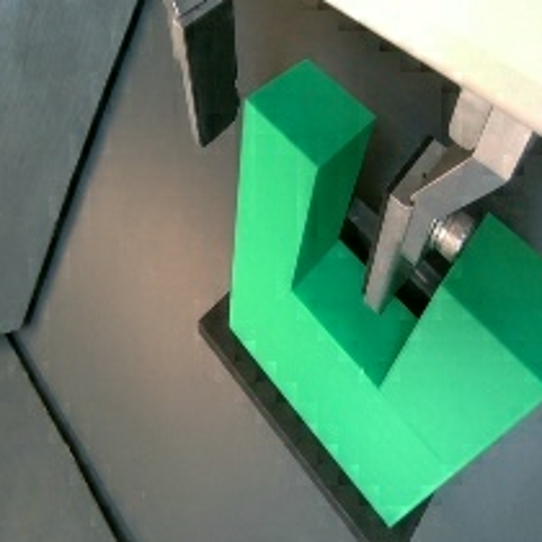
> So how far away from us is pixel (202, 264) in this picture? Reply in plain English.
The distance between the lens and pixel (202, 264) is 24.6 centimetres.
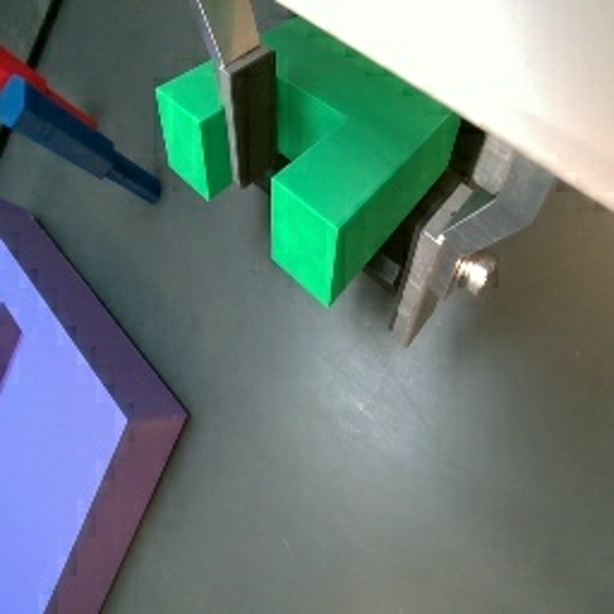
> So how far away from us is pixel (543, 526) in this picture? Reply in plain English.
The distance between the lens and pixel (543, 526) is 16.9 centimetres.
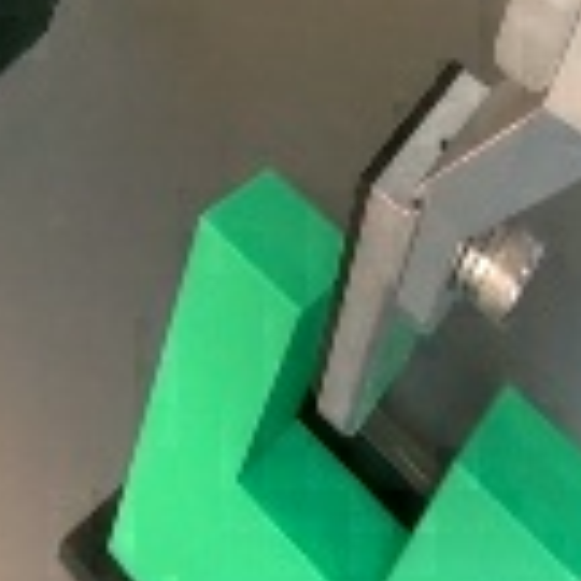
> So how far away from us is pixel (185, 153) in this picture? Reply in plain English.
The distance between the lens and pixel (185, 153) is 30.5 centimetres.
